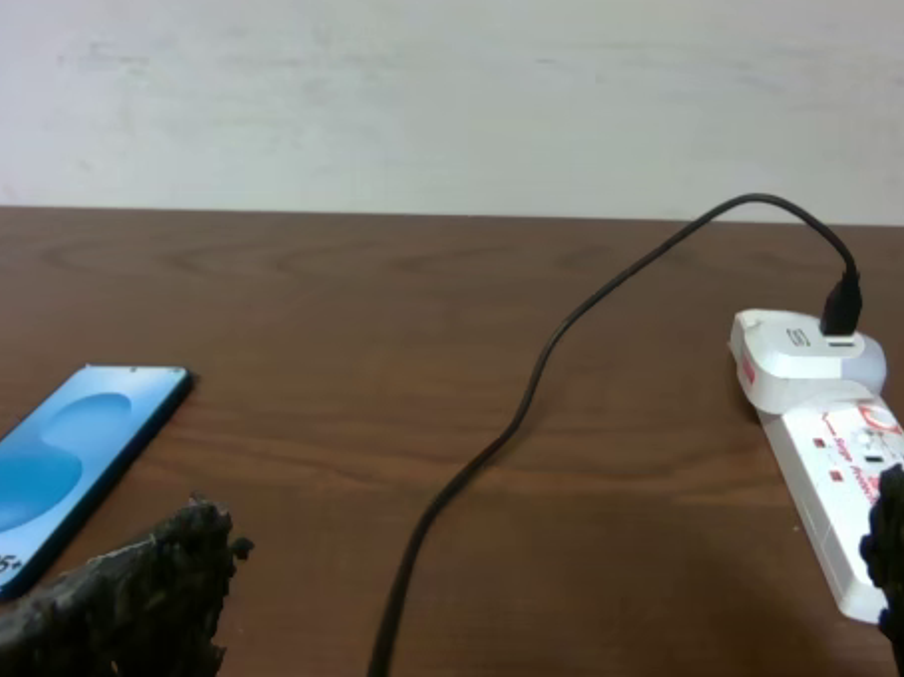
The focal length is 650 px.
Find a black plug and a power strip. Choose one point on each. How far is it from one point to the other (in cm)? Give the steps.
Black plug: at (843, 305), depth ≈ 32.9 cm
Power strip: at (813, 375), depth ≈ 32.2 cm
Gap in the image plane ≈ 3.9 cm
Depth gap = 32.9 - 32.2 = 0.7 cm
Total distance = sqrt(gap in the image plane^2 + depth gap^2) = sqrt(3.9^2 + 0.7^2) = 4.0 cm
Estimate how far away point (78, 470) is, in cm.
31.8
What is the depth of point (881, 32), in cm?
51.7
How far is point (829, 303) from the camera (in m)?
0.334
